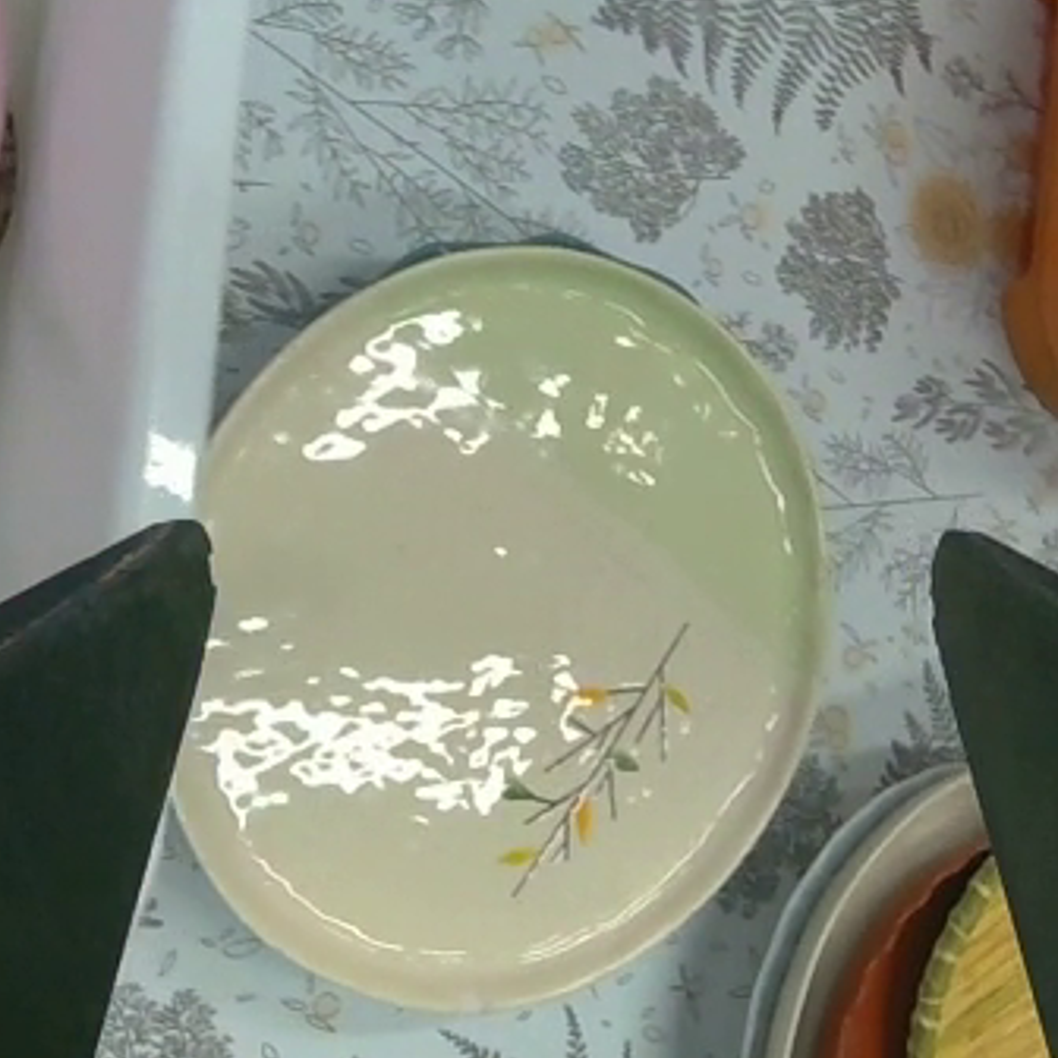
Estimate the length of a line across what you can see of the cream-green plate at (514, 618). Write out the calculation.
Physical size ≈ 20.9 cm
Opposite edges: (471, 1007), (543, 246)
Apparent size = √((543 − 471)² + (1007 − 246)²) = 764 px
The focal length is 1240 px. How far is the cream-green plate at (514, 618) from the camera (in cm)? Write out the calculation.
Depth = focal length × physical size / apparent size = 1240 × 20.9 / 764 = 33.9 cm
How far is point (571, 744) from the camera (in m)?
0.355
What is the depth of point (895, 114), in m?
0.485
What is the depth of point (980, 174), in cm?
50.6
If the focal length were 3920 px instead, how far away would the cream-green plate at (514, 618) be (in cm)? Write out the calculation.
Depth = focal length × physical size / apparent size = 3920 × 20.9 / 764 = 107.2 cm
